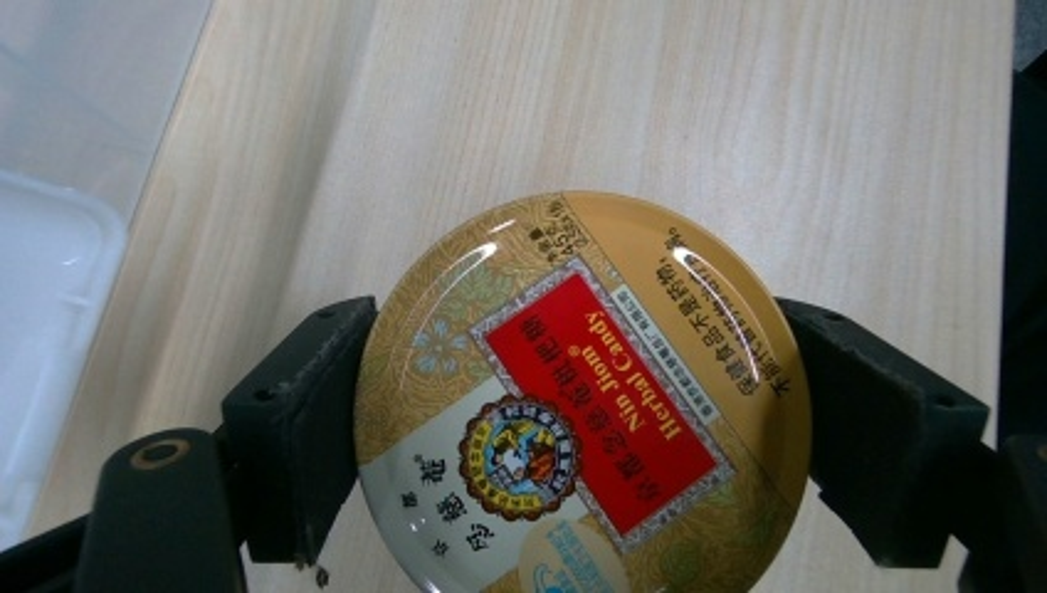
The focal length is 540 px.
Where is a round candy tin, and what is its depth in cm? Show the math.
Pixel: (583, 428)
Edge pixels: (359, 392), (806, 392)
Apparent span = 806 - 359 = 447 px
Physical span ≈ 6.7 cm
Depth = focal length · physical span / apparent span = 540 · 6.7 / 447 = 8.1 cm
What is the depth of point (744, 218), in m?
0.150
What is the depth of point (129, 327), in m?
0.139
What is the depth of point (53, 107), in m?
0.148
